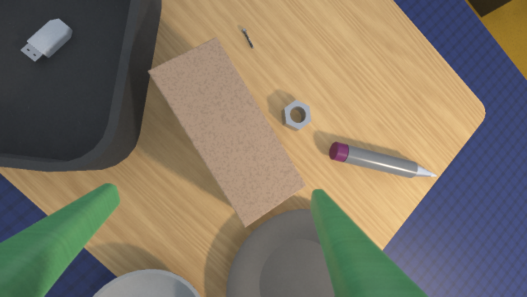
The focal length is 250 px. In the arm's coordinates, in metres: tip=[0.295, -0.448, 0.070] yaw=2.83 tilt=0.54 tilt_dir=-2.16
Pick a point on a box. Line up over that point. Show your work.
Box: at (228, 129)
Where the gripper would land: (216, 181)
Error right in the image ≈ 0.007 m
Error up in the image ≈ 0.040 m
Image right, in the arm's axes = (cos(yaw), sin(yaw)) = (cos(2.83), sin(2.83)) = (-0.952, 0.307)
Image up, in the arm's axes = (-sin(yaw), cos(yaw)) = (-0.307, -0.952)
Move = error right · image right + error up · image up = 0.007 · (-0.952, 0.307) + 0.040 · (-0.307, -0.952) = (-0.019, -0.036) m
Target = tip + move = (0.295, -0.448) + (-0.019, -0.036) = (0.276, -0.484) m
Distance to move = √((-0.019)² + (-0.036)²) = 0.041 m
Lined up to begin with (within 0.02 m)? 0.041 ≥ 0.02, so no
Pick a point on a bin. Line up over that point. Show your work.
Bin: at (75, 83)
Where the gripper would land: (216, 181)
Error right in the image ≈ -0.124 m
Error up in the image ≈ 0.083 m
Image right, in the arm's axes = (cos(yaw), sin(yaw)) = (cos(2.83), sin(2.83)) = (-0.952, 0.307)
Image up, in the arm's axes = (-sin(yaw), cos(yaw)) = (-0.307, -0.952)
Move = error right · image right + error up · image up = -0.124 · (-0.952, 0.307) + 0.083 · (-0.307, -0.952) = (0.093, -0.117) m
Target = tip + move = (0.295, -0.448) + (0.093, -0.117) = (0.388, -0.565) m
Distance to move = √(0.093² + (-0.117)²) = 0.149 m
Lined up to begin with (within 0.02 m)? 0.149 ≥ 0.02, so no
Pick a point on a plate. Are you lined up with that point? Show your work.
Plate: at (281, 260)
Where the gripper would land: (216, 181)
Error right in the image ≈ 0.065 m
Error up in the image ≈ -0.074 m
Image right, in the arm's axes = (cos(yaw), sin(yaw)) = (cos(2.83), sin(2.83)) = (-0.952, 0.307)
Image up, in the arm's axes = (-sin(yaw), cos(yaw)) = (-0.307, -0.952)
Move = error right · image right + error up · image up = 0.065 · (-0.952, 0.307) + (-0.074) · (-0.307, -0.952) = (-0.039, 0.090) m
Target = tip + move = (0.295, -0.448) + (-0.039, 0.090) = (0.256, -0.358) m
Distance to move = √((-0.039)² + 0.090²) = 0.098 m
Lined up (within 0.02 m)? 0.098 ≥ 0.02, so no
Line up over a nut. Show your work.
Nut: at (303, 114)
Where the gripper would land: (216, 181)
Error right in the image ≈ 0.083 m
Error up in the image ≈ 0.069 m
Image right, in the arm's axes = (cos(yaw), sin(yaw)) = (cos(2.83), sin(2.83)) = (-0.952, 0.307)
Image up, in the arm's axes = (-sin(yaw), cos(yaw)) = (-0.307, -0.952)
Move = error right · image right + error up · image up = 0.083 · (-0.952, 0.307) + 0.069 · (-0.307, -0.952) = (-0.100, -0.040) m
Target = tip + move = (0.295, -0.448) + (-0.100, -0.040) = (0.195, -0.488) m
Distance to move = √((-0.100)² + (-0.040)²) = 0.108 m
Lined up to begin with (within 0.02 m)? 0.108 ≥ 0.02, so no
